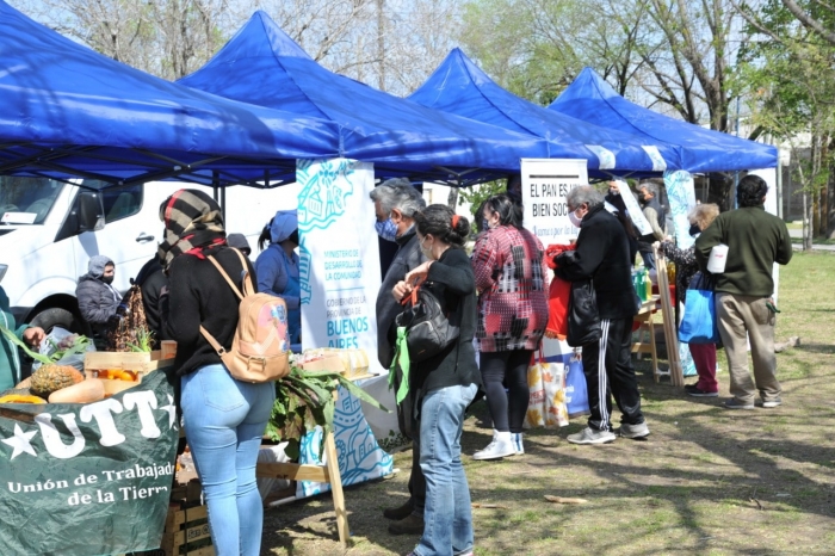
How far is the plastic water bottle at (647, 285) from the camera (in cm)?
1020.3
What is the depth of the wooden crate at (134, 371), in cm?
440.2
